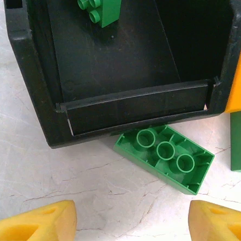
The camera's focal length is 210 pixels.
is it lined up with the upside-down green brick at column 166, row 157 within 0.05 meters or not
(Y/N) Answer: Y.
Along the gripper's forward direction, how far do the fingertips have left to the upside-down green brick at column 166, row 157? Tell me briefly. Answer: Approximately 0.059 meters.
